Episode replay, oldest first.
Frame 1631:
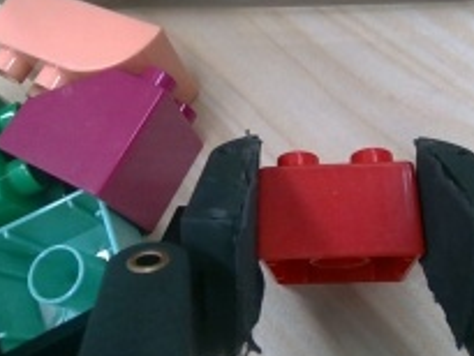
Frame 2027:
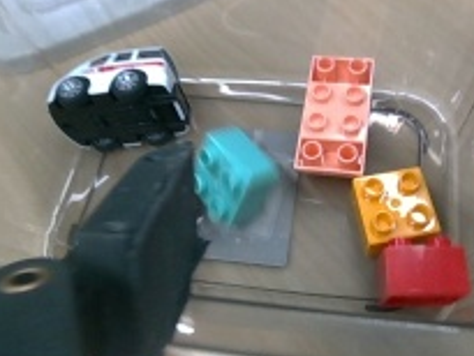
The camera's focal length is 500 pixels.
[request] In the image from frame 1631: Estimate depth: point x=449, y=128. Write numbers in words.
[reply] One hundred thirty millimetres
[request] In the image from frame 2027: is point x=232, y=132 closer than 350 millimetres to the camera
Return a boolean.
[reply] True
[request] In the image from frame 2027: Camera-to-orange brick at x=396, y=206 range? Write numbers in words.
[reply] Two hundred thirteen millimetres
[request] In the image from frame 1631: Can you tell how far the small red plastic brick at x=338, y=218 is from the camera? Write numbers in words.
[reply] Ninety millimetres
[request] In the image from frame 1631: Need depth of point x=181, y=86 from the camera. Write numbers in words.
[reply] One hundred forty-three millimetres
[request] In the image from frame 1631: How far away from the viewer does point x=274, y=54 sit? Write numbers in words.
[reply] One hundred fifty-two millimetres
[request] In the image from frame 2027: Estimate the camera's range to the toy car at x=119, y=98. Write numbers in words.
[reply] Two hundred thirty-nine millimetres
